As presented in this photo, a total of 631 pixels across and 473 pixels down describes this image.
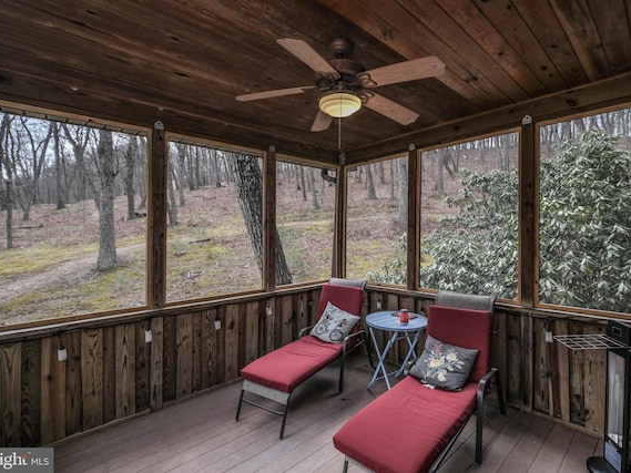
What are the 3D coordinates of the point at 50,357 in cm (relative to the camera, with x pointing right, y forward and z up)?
(-210, 264, -96)

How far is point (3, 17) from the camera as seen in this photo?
1930mm

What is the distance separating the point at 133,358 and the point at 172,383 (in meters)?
0.48

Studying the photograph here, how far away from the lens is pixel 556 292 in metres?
2.79

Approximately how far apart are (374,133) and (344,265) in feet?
6.33

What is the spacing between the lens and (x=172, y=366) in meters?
3.24

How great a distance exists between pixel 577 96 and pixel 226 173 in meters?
3.53

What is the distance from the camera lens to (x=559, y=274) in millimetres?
2765

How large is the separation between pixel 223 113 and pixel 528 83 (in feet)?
9.53

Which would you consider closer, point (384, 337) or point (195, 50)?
point (195, 50)

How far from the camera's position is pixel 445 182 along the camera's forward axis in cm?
366

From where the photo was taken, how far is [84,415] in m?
2.77

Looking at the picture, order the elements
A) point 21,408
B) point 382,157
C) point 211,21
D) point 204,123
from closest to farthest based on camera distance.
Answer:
point 211,21
point 21,408
point 204,123
point 382,157

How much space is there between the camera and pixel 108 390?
289 cm

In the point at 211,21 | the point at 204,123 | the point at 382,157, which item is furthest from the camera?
the point at 382,157

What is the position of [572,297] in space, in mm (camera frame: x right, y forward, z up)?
(2277, 2695, -540)

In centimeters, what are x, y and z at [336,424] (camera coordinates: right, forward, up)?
(19, 273, -162)

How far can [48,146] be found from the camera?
9.02ft

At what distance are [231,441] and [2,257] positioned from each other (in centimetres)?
227

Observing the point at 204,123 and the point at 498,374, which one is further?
the point at 204,123

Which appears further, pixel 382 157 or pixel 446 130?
pixel 382 157

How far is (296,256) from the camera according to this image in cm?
443

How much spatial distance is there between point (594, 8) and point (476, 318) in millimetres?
2286
